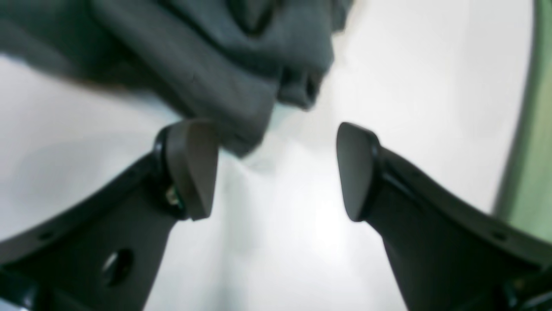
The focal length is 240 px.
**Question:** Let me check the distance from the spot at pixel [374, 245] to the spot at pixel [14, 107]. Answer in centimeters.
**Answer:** 22.5

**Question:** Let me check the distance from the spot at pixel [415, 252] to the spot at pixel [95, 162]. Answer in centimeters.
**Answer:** 14.4

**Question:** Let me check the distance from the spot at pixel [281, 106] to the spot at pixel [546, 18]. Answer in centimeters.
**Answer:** 28.4

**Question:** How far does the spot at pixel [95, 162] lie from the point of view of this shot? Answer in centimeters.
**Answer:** 12.0

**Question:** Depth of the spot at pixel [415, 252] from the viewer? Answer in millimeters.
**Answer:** 65

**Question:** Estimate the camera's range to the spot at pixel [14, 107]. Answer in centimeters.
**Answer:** 10.8

